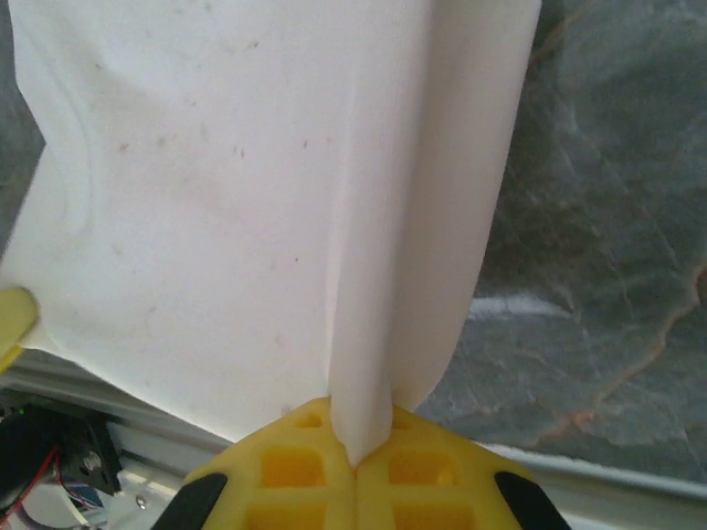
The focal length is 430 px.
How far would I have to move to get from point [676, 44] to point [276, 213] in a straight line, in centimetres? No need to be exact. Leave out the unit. 11
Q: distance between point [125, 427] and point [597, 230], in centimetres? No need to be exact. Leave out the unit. 32
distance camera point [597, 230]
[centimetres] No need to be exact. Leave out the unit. 11
